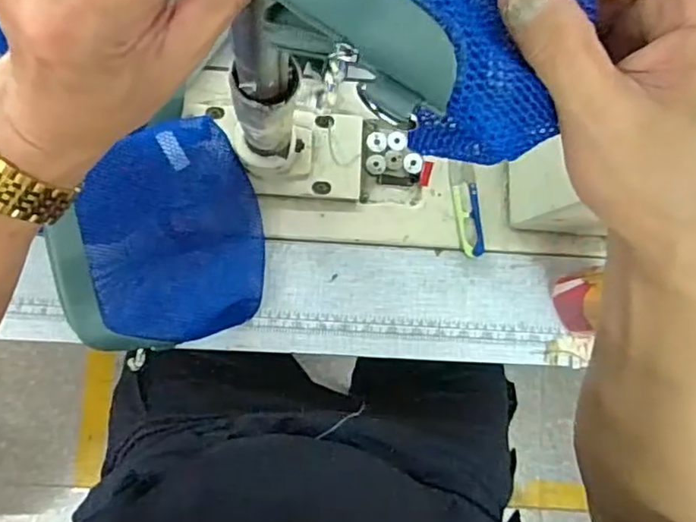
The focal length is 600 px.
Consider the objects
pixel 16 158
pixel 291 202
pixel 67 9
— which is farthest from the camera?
pixel 291 202

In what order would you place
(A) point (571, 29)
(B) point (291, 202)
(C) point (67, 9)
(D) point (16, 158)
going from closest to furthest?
(C) point (67, 9) < (A) point (571, 29) < (D) point (16, 158) < (B) point (291, 202)

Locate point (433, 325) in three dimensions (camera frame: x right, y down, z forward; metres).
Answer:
(0.089, 0.066, 0.646)

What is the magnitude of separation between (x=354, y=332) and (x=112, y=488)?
267mm

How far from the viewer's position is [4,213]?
0.24 meters

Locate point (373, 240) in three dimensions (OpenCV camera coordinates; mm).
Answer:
(27, -24, 648)

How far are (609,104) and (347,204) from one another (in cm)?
45.0

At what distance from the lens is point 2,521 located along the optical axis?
131.5 centimetres

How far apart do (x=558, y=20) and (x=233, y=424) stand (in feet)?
1.66

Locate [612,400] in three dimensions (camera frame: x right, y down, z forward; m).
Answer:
(0.133, 0.070, 0.317)

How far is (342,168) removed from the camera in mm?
628

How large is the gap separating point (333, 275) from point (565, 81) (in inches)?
17.81

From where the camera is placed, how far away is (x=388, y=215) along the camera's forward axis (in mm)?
648

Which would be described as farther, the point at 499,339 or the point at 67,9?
the point at 499,339

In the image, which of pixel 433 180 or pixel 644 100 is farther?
pixel 433 180

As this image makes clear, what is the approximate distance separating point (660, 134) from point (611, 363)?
0.14 meters

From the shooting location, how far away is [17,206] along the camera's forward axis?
0.24 meters

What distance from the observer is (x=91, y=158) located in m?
0.25

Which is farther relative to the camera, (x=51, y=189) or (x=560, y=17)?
(x=51, y=189)

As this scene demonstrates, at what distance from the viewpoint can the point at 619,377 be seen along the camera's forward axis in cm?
30.5

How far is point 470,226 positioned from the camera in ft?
2.12

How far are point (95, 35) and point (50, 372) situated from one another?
52.54 inches

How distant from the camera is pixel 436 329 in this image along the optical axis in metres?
0.65
